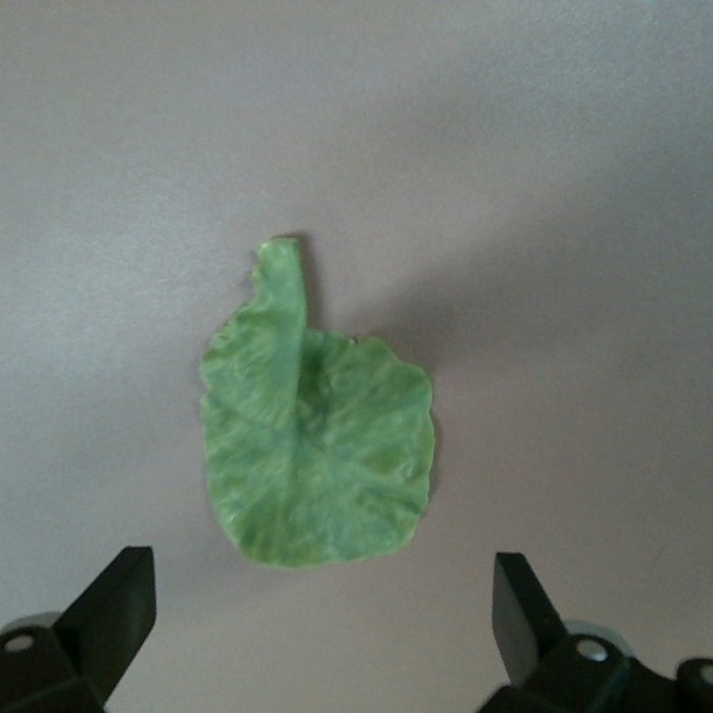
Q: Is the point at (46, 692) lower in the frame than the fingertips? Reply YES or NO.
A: YES.
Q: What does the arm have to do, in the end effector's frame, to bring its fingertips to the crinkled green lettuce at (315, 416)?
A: 1.0 centimeters to the left, 3.1 centimeters up, 9.0 centimeters forward.
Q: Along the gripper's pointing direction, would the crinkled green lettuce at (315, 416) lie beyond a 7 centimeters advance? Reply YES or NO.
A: YES.
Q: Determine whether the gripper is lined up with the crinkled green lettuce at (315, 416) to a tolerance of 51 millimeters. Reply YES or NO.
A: YES.
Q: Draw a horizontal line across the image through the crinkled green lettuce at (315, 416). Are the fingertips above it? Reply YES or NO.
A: NO.
